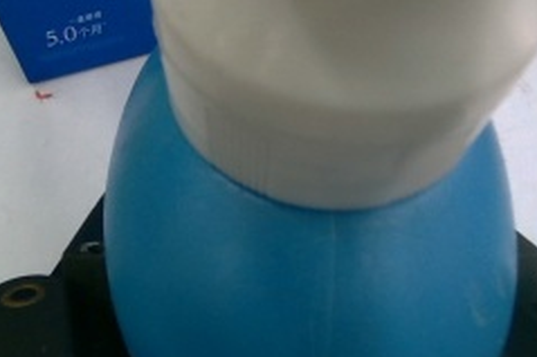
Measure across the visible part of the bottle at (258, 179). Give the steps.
Physical span ~ 5.7 cm
Edge pixels: (108, 179), (506, 179)
Span in the image = 506 - 108 = 398 px
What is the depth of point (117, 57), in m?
0.292
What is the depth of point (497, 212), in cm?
6.7
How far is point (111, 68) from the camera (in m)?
0.295
